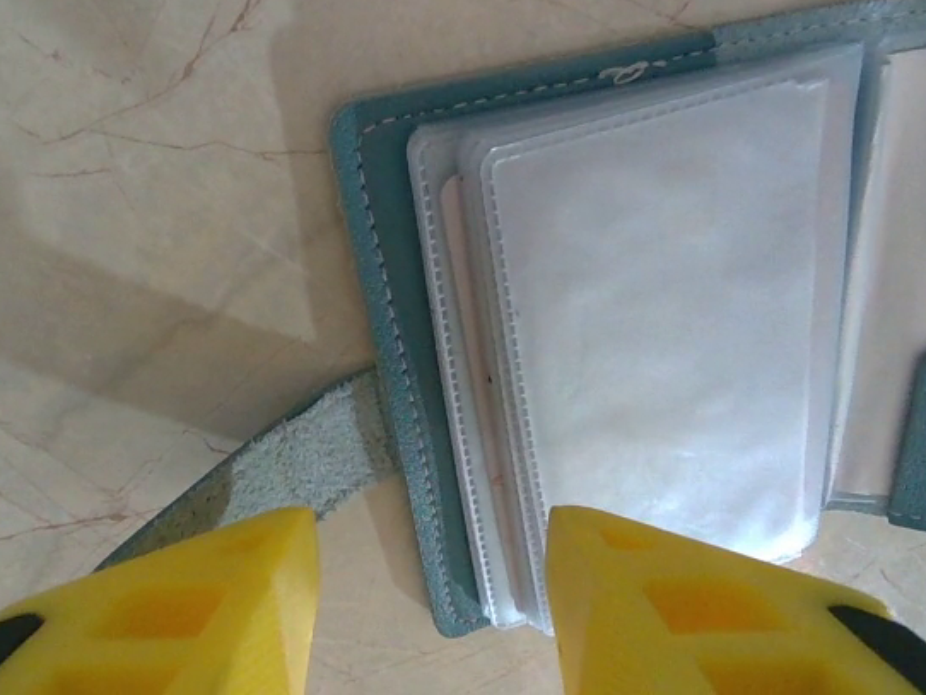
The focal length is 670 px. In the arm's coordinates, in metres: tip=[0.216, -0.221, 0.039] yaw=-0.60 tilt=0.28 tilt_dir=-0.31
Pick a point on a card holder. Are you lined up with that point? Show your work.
Card holder: pixel (373, 130)
Spot straight below the gripper: (397, 457)
Gap right in the image ≈ -0.001 m
Gap up in the image ≈ 0.054 m
Image right, in the arm's axes = (cos(yaw), sin(yaw)) = (cos(-0.60), sin(-0.60)) = (0.825, -0.565)
Image up, in the arm's axes = (-sin(yaw), cos(yaw)) = (0.565, 0.825)
Move = gap right × image right + gap up × image up = -0.001 × (0.825, -0.565) + 0.054 × (0.565, 0.825) = (0.030, 0.045) m
Target = tip + move = (0.216, -0.221) + (0.030, 0.045) = (0.246, -0.176) m
Distance to move = √(0.030² + 0.045²) = 0.054 m
Lined up (within 0.02 m)? 0.054 ≥ 0.02, so no
